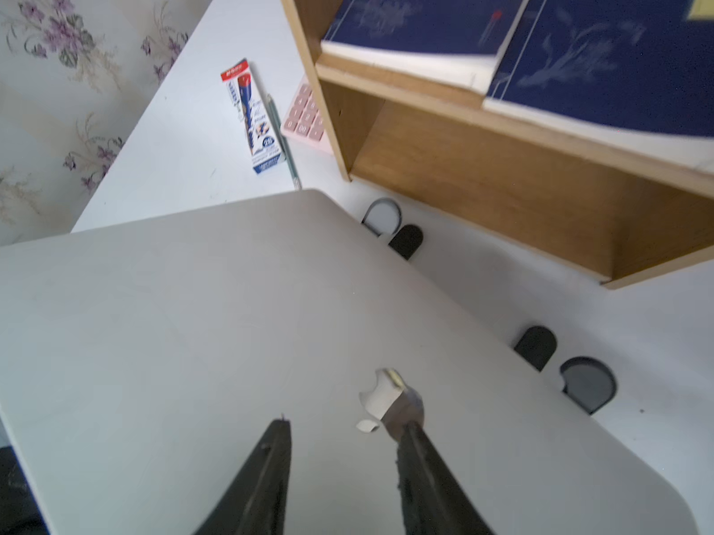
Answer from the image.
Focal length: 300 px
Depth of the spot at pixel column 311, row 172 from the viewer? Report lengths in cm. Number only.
41.3
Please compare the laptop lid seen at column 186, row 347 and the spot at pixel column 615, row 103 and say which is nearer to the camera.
laptop lid seen at column 186, row 347
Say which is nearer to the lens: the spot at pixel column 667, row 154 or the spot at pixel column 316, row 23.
spot at pixel column 667, row 154
